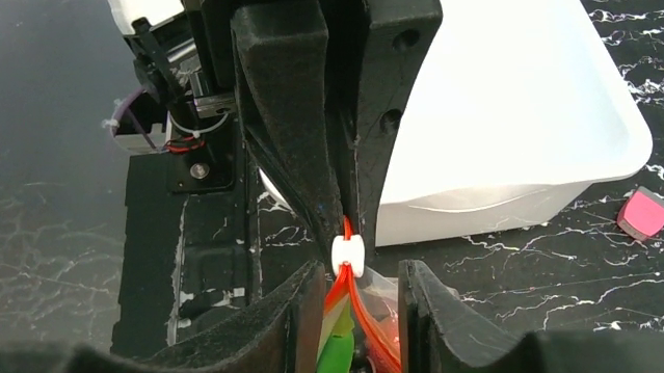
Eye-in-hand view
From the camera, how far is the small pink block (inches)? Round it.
Roughly 19 inches.
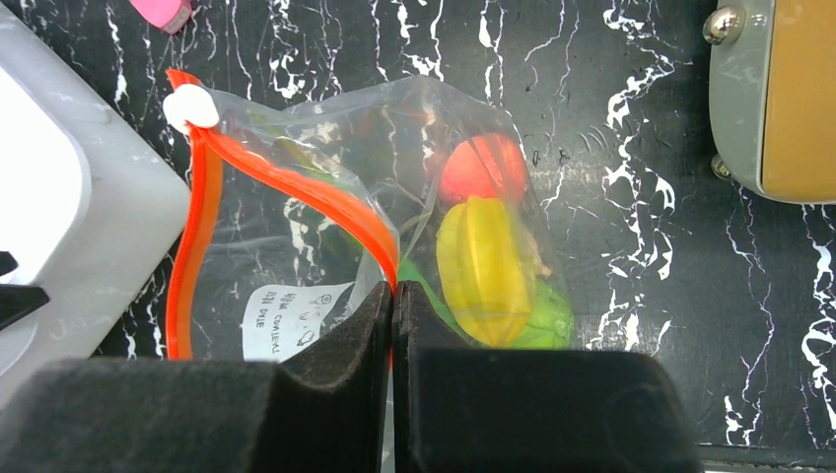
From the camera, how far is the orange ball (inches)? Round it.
Roughly 14 inches.
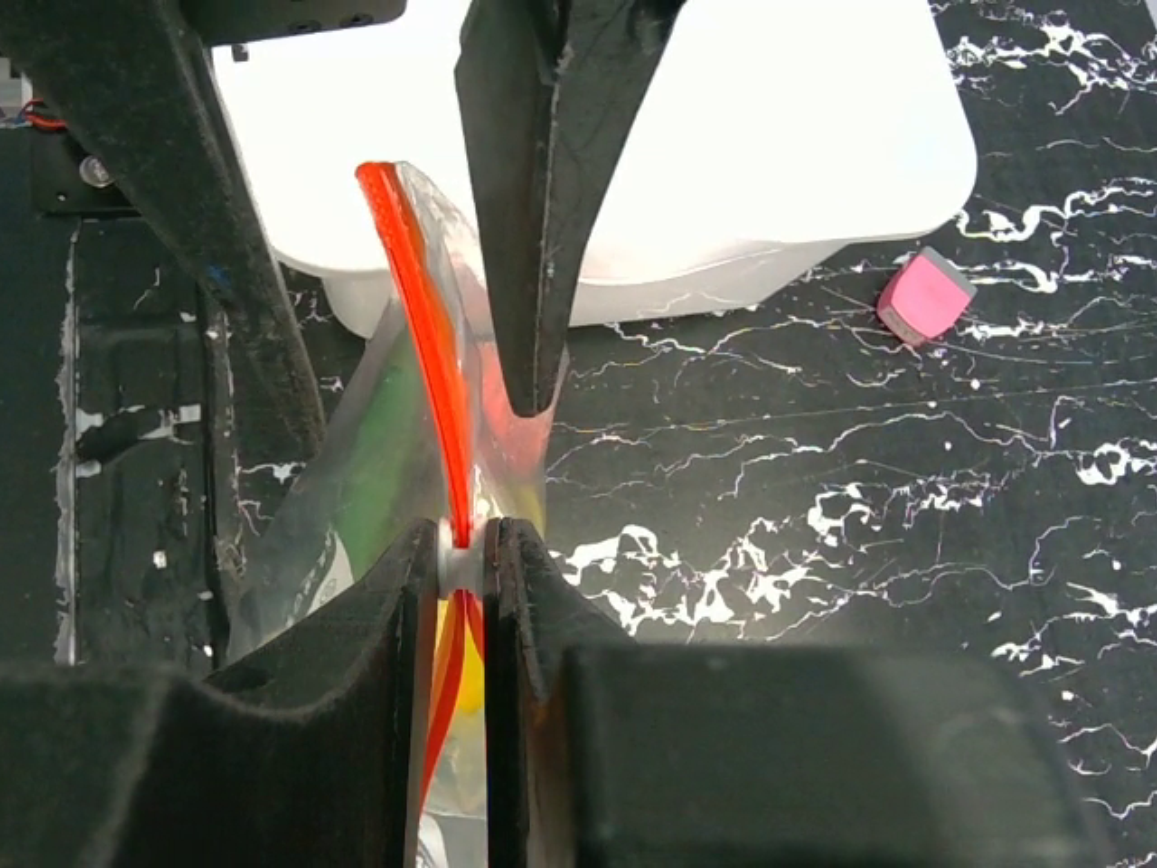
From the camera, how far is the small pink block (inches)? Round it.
Roughly 19 inches.
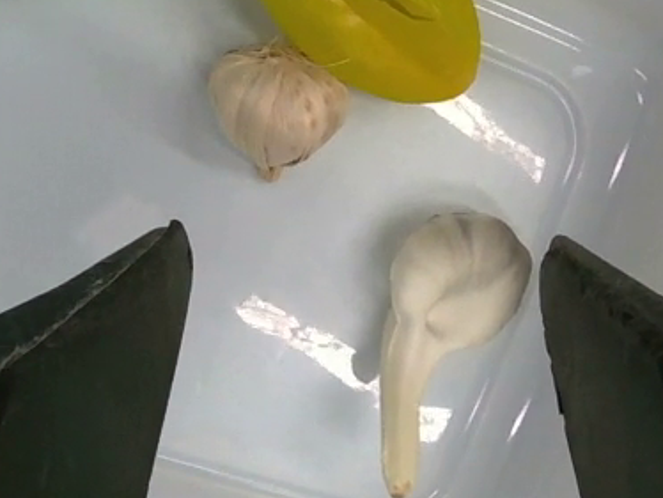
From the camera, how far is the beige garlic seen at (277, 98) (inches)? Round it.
Roughly 10 inches.
